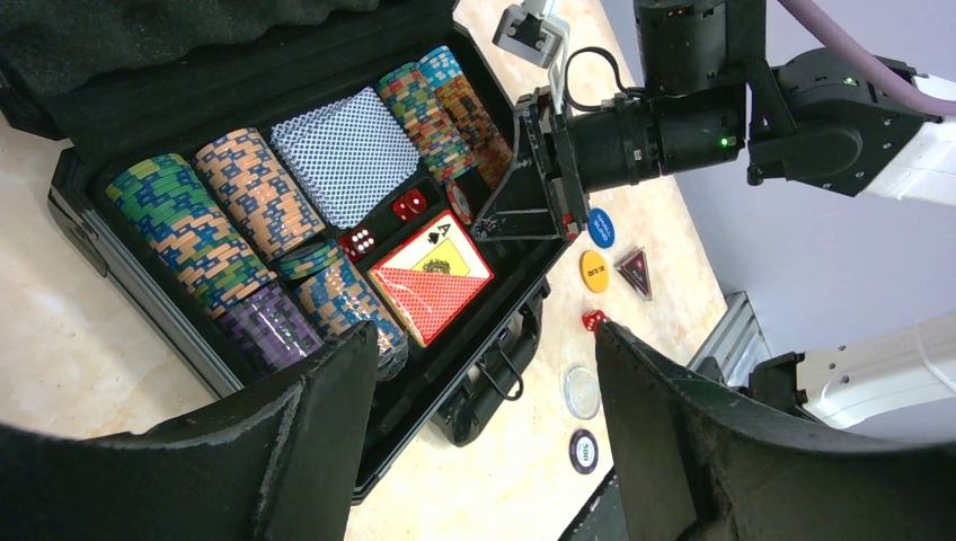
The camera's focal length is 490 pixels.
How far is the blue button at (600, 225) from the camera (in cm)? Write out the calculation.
Real span ≈ 4.8 cm
Edges: (596, 209), (606, 248)
Apparent span = √((606 - 596)² + (248 - 209)²) = 40 px
Depth = focal length · real span / apparent span = 490 · 4.8 / 40 = 58.8 cm
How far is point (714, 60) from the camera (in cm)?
27.8
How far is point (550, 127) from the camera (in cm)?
31.1
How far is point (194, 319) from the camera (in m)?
0.23
